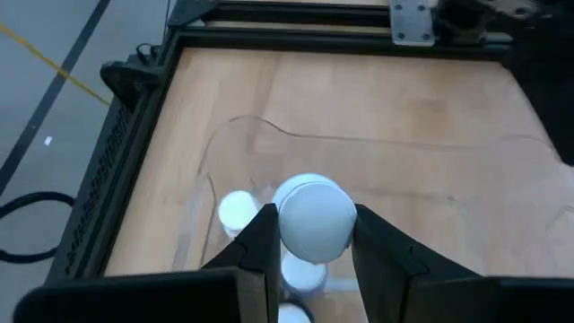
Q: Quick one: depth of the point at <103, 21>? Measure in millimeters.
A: Looks like 1680 millimeters.
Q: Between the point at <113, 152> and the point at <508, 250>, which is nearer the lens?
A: The point at <508, 250>, by the look of it.
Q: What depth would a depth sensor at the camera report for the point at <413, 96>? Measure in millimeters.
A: 350 millimeters, roughly.
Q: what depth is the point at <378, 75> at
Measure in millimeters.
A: About 366 millimeters.
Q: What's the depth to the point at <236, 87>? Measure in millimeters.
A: 367 millimeters.
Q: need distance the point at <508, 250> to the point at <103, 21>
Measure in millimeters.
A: They're about 2121 millimeters apart.
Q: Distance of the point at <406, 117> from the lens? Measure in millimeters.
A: 339 millimeters, roughly.
